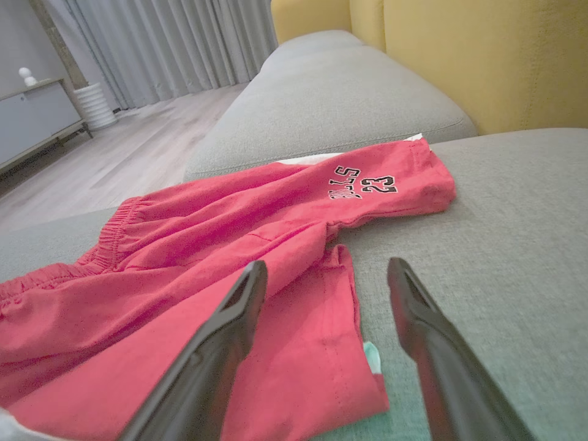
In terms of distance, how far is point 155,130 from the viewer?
2491 millimetres

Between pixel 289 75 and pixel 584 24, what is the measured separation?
738 millimetres

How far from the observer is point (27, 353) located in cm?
15.6

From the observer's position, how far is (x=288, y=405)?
12.6cm

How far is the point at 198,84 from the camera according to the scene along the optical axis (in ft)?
11.52

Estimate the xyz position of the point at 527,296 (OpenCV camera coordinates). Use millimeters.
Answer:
(133, 43, 156)

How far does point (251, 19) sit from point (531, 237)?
11.840 feet

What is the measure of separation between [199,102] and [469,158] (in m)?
3.09

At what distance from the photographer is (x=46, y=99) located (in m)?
2.39

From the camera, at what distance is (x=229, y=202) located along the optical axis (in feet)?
0.85

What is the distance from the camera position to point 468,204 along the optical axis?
0.24 metres

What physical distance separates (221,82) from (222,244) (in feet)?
11.94

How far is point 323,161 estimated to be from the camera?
297 mm

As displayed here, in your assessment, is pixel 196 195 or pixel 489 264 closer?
pixel 489 264

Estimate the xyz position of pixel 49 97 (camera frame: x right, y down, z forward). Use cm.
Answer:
(-180.2, -90.4, 240.9)

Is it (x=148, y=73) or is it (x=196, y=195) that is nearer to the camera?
(x=196, y=195)

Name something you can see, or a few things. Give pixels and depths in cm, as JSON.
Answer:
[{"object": "low cabinet", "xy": [10, 125], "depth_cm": 206.8}]

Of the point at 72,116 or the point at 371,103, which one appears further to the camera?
the point at 72,116
